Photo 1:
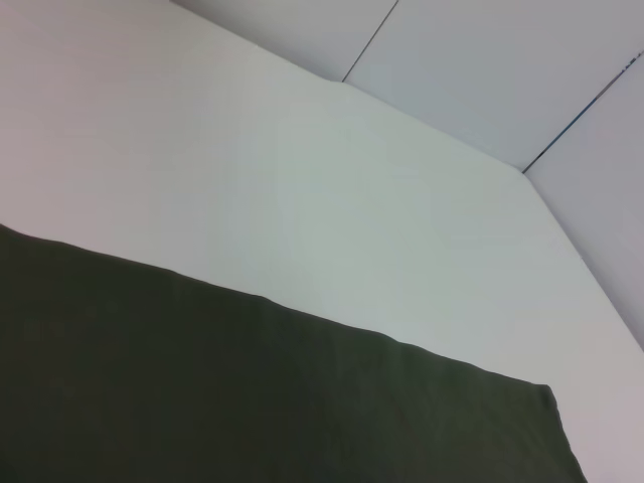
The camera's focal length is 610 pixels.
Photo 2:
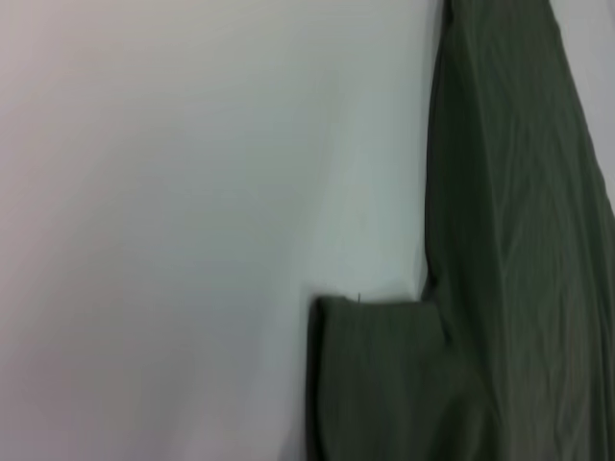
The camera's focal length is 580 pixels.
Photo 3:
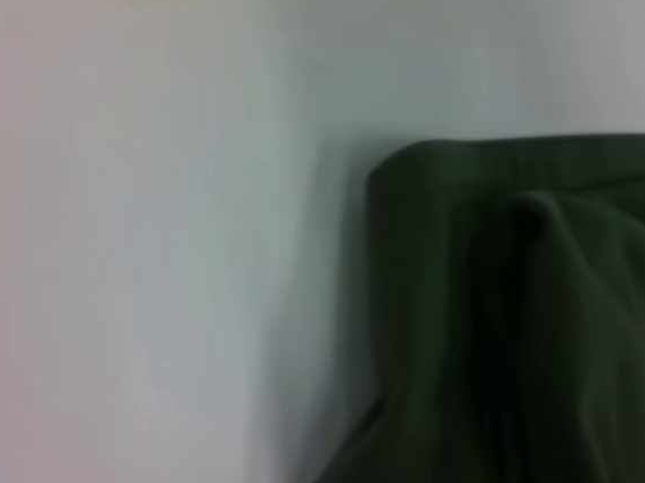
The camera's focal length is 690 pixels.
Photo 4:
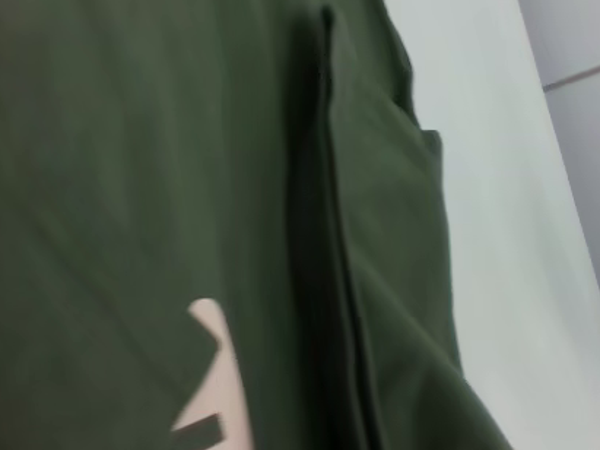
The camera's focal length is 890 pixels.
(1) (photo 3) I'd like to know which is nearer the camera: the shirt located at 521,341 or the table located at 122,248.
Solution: table
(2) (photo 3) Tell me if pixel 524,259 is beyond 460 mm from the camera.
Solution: nope
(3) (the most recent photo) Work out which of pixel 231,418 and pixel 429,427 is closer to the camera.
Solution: pixel 231,418
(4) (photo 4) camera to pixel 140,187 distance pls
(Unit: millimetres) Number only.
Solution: 216
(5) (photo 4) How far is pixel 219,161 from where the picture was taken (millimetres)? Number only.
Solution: 250
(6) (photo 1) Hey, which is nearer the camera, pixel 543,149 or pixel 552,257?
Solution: pixel 552,257
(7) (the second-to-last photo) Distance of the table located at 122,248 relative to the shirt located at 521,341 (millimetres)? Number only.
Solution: 116
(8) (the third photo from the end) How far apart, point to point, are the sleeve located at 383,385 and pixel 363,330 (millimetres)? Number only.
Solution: 23
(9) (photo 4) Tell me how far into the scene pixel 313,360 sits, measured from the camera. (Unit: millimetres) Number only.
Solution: 259
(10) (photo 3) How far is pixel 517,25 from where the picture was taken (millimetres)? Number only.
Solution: 248
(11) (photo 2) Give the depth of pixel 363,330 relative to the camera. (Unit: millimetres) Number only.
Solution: 211
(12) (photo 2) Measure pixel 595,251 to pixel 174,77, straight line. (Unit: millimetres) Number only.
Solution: 542
